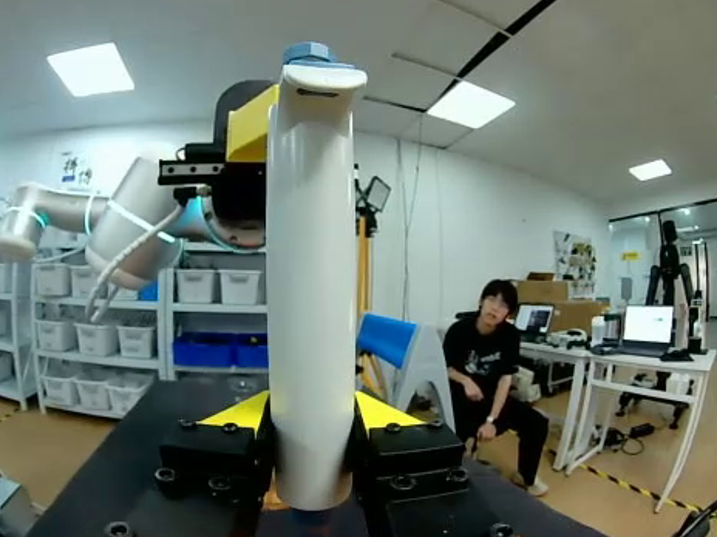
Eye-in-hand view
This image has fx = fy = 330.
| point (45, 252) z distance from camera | 5.9 feet |
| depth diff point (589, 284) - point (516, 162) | 1.9 feet |
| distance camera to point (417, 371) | 1.4 feet |
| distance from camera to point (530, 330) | 6.9 feet |
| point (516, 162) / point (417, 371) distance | 13.1 feet |
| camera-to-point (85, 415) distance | 5.4 feet |
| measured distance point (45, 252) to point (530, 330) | 12.8 feet |
